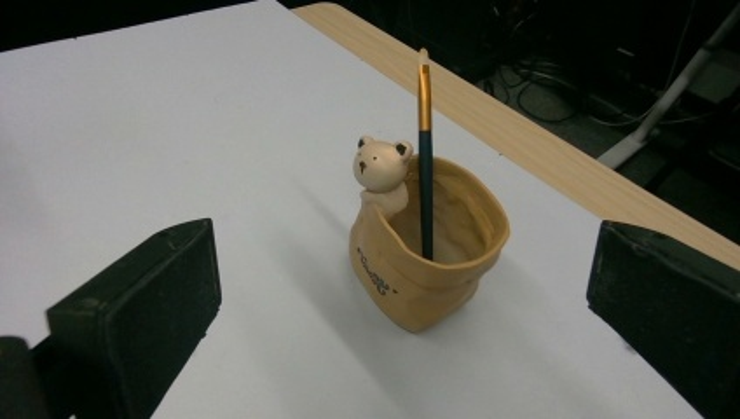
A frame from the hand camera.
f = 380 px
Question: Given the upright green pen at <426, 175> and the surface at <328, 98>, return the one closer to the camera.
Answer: the upright green pen at <426, 175>

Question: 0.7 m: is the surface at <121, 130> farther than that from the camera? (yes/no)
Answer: no

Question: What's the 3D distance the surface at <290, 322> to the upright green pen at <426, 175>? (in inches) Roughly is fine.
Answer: 5 in

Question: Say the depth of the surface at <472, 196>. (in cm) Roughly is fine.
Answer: 21 cm

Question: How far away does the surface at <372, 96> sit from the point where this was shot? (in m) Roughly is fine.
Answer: 0.39 m

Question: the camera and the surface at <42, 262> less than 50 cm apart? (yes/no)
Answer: yes

